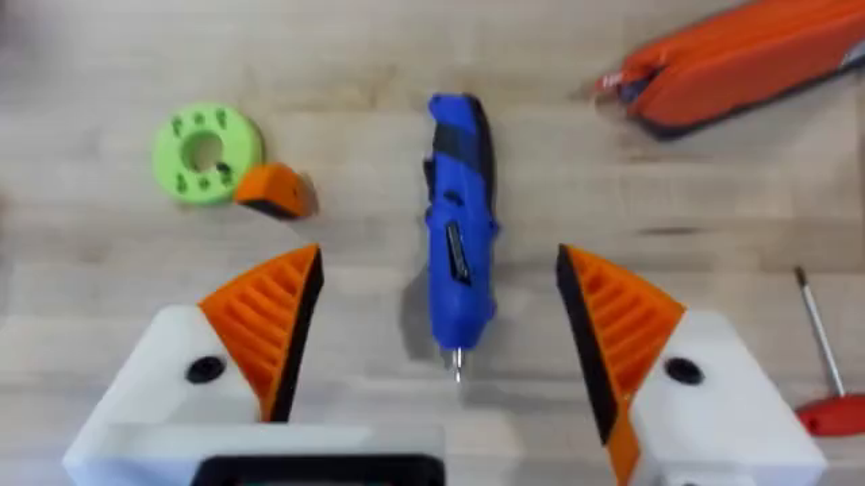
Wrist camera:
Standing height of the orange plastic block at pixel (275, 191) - 3.4 inches.
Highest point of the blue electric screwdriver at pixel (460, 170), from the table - 1.7 inches.
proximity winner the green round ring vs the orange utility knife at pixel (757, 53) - The orange utility knife.
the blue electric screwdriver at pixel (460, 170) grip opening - 2.0 inches.
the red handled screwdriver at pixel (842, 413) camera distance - 14.0 inches.
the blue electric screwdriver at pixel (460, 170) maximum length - 7.7 inches.
